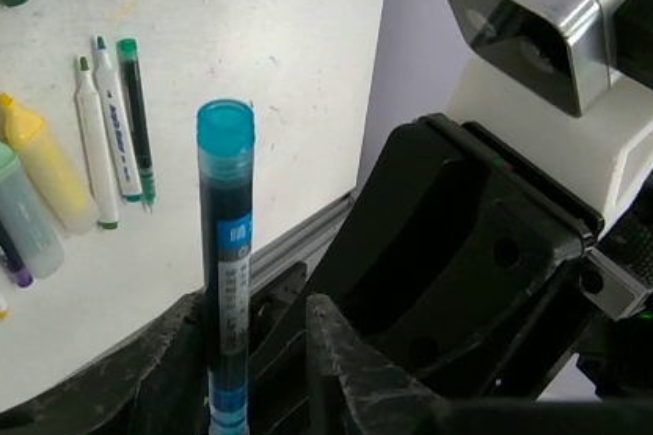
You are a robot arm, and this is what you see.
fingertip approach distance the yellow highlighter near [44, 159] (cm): 15.9
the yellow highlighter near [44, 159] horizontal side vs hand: left
